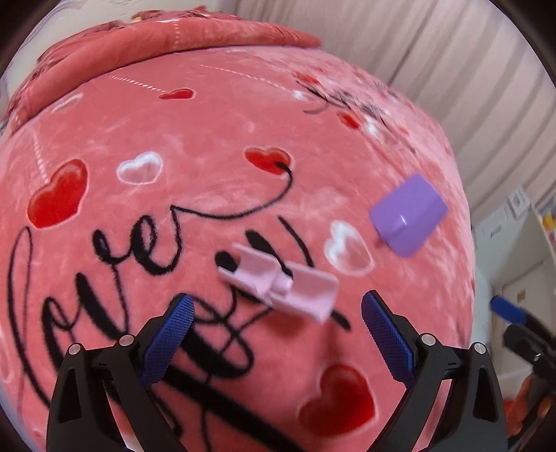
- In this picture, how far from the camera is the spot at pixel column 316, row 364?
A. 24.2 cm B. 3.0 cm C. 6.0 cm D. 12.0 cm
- D
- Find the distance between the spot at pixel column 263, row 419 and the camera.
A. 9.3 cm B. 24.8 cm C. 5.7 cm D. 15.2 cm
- A
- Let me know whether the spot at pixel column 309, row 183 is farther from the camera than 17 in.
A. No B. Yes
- A
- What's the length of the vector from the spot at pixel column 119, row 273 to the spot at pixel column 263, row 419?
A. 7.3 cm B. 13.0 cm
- B
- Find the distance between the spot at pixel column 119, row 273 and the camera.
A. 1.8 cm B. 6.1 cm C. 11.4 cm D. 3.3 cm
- C
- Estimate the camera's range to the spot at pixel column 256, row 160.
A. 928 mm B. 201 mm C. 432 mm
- B
